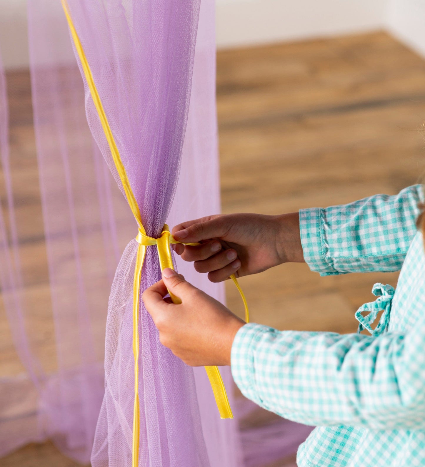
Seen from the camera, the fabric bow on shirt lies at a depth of 1017 millimeters.
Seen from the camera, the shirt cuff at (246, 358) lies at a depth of 865 millimeters.
